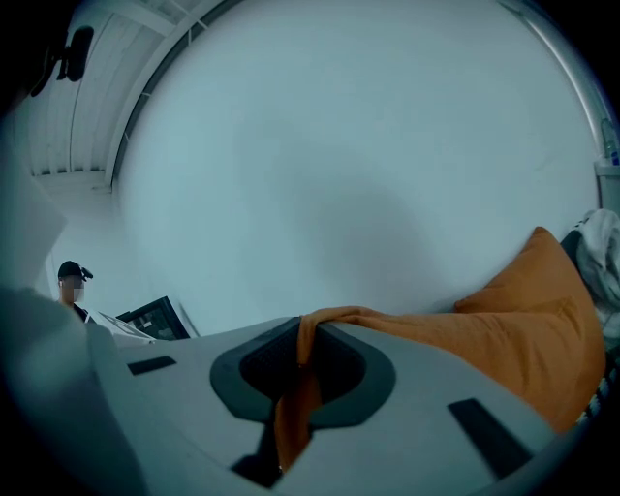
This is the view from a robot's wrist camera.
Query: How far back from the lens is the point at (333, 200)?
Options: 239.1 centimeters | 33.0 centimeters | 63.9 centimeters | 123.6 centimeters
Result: 33.0 centimeters
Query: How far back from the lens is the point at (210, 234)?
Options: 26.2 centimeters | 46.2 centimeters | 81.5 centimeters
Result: 46.2 centimeters
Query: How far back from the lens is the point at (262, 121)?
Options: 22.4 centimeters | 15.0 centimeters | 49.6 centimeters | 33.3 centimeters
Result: 33.3 centimeters
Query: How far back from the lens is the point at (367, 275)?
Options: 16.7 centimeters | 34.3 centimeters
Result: 34.3 centimeters
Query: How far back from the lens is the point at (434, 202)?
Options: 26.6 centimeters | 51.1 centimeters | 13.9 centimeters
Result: 26.6 centimeters
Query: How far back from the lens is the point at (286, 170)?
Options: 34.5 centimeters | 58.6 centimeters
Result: 34.5 centimeters
